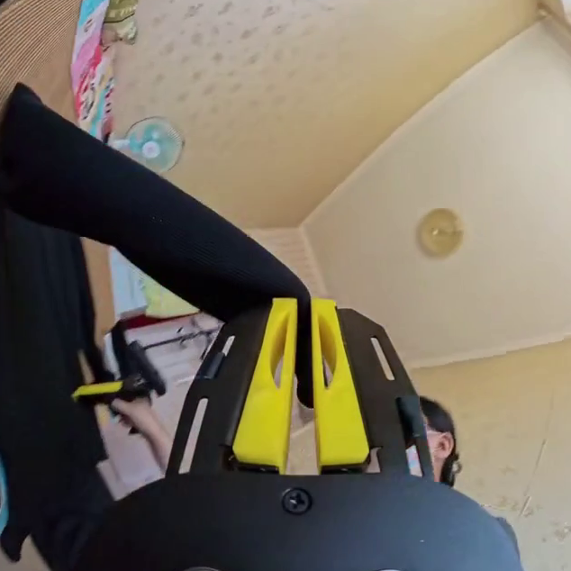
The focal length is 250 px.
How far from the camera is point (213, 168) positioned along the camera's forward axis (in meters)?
2.539

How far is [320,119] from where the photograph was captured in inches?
89.99

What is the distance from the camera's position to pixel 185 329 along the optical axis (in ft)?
9.910

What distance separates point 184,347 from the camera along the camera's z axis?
9.796 feet

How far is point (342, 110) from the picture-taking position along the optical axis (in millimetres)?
2216

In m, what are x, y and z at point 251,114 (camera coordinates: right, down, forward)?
(-0.328, -1.544, 2.025)

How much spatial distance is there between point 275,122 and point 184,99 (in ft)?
2.928

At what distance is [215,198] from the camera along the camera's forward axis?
118.88 inches

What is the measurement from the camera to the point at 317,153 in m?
2.805

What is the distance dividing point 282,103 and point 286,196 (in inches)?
62.14

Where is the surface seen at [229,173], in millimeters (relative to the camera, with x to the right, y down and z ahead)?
(-639, -1250, 2682)

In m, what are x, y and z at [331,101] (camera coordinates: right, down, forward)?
(0.409, -1.783, 2.077)

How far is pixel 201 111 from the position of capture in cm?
181.0

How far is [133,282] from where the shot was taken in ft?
8.125
